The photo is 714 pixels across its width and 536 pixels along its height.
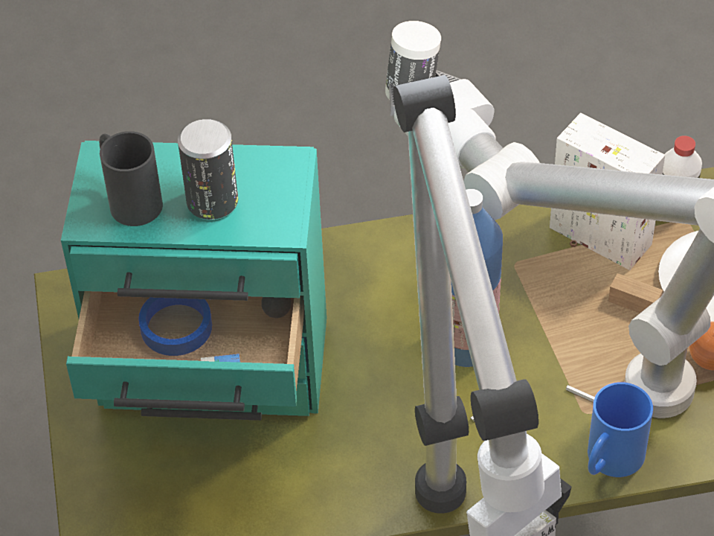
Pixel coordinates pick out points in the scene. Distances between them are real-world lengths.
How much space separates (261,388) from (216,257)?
17.6cm

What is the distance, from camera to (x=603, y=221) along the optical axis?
2727mm

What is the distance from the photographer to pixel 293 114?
12.605ft

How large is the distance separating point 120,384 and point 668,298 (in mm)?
712

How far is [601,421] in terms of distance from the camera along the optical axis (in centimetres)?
246.2

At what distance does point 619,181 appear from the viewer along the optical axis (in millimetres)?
2354

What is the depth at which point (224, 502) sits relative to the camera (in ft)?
8.289

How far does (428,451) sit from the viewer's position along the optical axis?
2.433 meters

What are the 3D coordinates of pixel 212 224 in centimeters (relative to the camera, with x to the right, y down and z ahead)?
(-18.3, -5.5, 237.0)

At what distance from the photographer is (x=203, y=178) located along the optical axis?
7.576 feet

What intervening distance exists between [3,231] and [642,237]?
143.9 centimetres

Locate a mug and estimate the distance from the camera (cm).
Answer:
(616, 443), 247.6 cm

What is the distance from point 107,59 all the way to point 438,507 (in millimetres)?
1768

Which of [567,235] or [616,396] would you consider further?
[567,235]

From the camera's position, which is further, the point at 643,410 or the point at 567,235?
the point at 567,235

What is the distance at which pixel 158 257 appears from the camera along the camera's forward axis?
2.355 meters

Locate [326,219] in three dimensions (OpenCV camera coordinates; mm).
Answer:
(-60, -95, 3659)

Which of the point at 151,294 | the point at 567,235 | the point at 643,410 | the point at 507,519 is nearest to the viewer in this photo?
the point at 507,519
